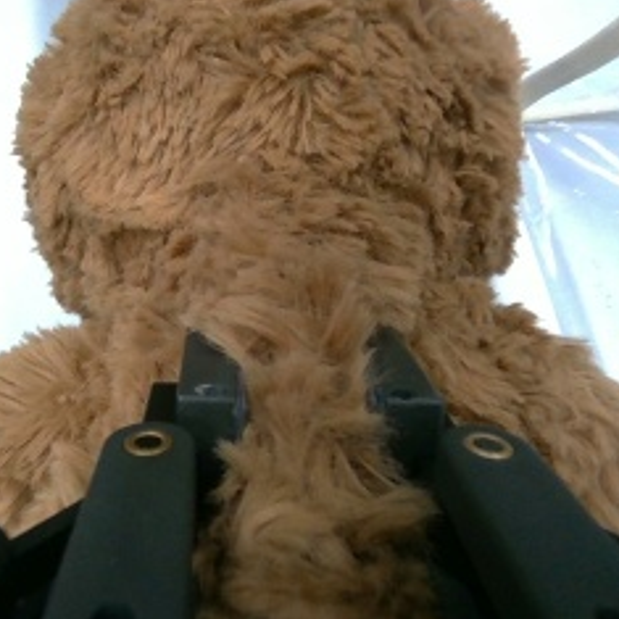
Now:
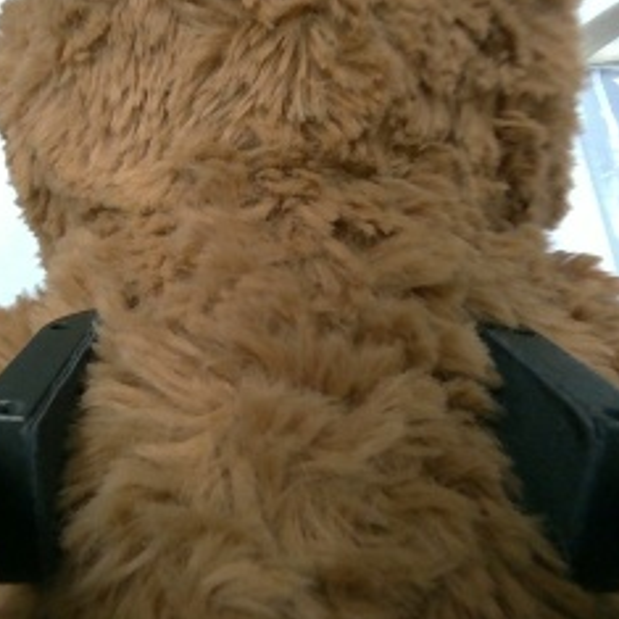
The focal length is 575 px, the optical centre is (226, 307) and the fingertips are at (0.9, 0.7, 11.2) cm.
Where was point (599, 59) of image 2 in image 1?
[526, 118]
